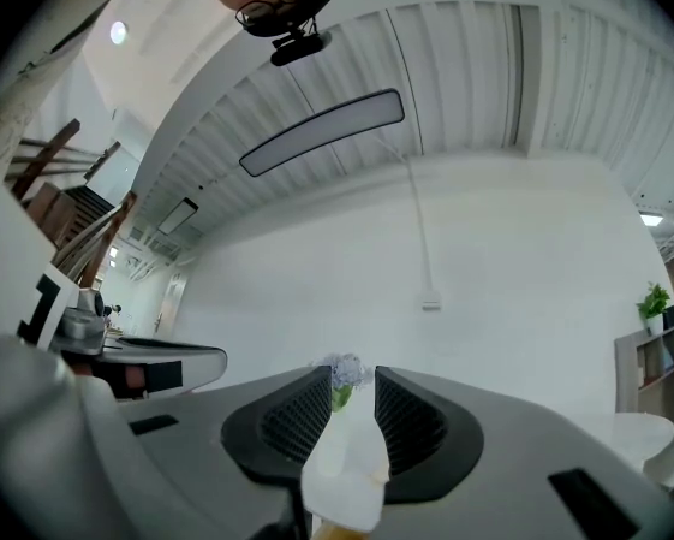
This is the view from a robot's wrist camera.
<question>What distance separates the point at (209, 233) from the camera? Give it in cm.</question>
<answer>264.1 cm</answer>
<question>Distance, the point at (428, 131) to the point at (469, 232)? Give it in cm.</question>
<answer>93.5 cm</answer>
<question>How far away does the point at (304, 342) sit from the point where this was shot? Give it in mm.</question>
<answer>1034 mm</answer>
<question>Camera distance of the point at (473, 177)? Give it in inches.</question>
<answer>40.3 in</answer>
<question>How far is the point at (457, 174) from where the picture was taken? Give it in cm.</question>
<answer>109.8 cm</answer>
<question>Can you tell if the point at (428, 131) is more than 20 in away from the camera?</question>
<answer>Yes</answer>
